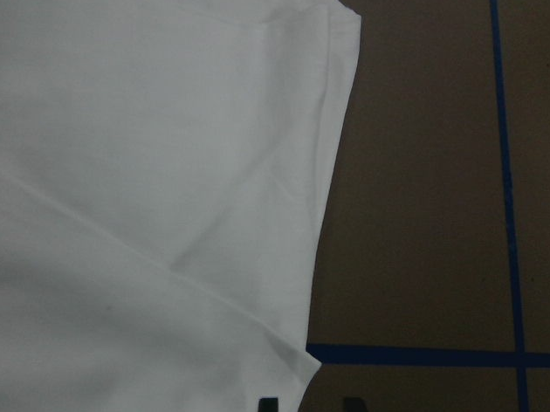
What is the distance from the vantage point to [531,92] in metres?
0.36

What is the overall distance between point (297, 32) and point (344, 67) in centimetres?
3.7

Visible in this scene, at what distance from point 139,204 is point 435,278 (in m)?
0.18

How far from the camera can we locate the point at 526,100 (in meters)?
0.35

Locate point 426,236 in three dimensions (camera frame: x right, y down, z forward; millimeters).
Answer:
(98, 19, 261)

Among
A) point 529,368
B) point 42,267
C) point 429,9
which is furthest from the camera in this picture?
point 429,9

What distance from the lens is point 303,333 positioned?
203 mm

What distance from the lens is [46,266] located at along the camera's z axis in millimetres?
161

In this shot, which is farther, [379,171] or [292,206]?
[379,171]

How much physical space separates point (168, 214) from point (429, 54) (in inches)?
9.18

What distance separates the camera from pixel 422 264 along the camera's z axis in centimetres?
25.4

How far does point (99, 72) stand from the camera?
188mm

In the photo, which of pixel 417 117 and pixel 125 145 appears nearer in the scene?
pixel 125 145

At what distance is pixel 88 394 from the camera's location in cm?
15.6

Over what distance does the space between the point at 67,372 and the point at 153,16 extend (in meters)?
0.17

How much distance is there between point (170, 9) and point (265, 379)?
19.2 cm

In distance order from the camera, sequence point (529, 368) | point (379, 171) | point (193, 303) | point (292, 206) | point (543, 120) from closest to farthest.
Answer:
point (193, 303) < point (292, 206) < point (379, 171) < point (529, 368) < point (543, 120)

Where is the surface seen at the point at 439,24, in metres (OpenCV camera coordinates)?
(0.129, -0.142, 0.315)

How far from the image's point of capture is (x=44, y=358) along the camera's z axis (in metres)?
0.15

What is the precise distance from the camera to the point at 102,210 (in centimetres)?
17.6

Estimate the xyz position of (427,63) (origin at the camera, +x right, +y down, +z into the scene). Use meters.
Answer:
(0.113, -0.106, 0.298)

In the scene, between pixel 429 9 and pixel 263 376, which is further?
pixel 429 9

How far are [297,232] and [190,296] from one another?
0.07 meters
